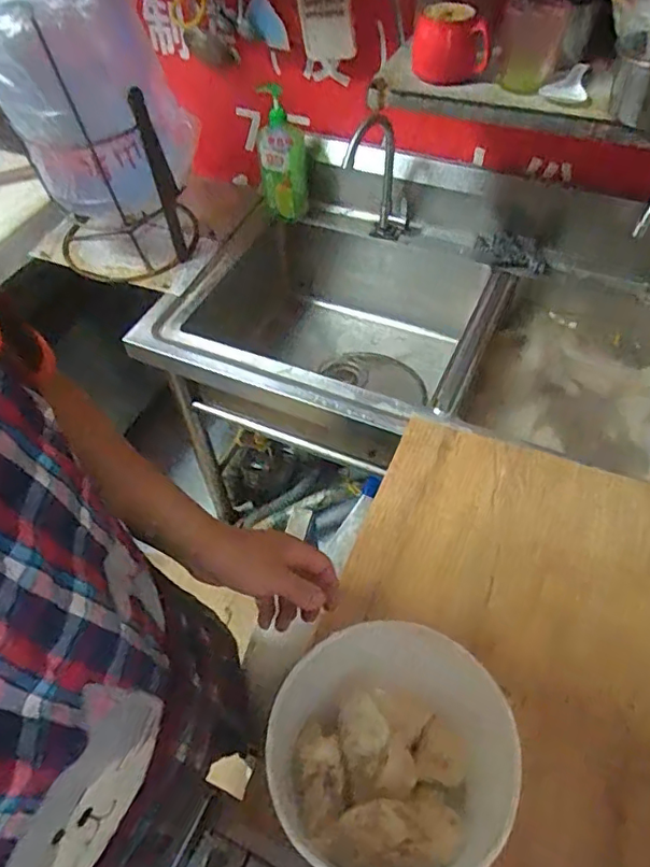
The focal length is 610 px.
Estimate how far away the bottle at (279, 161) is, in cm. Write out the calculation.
Opposite edges: (279, 86), (285, 220)
Physical size ≈ 27.8 cm
Size in pixels = √((285 - 279)² + (220 - 86)²) = 134 px
Distance = focal length × physical size / size in pixels = 610 × 27.8 / 134 = 126.6 cm
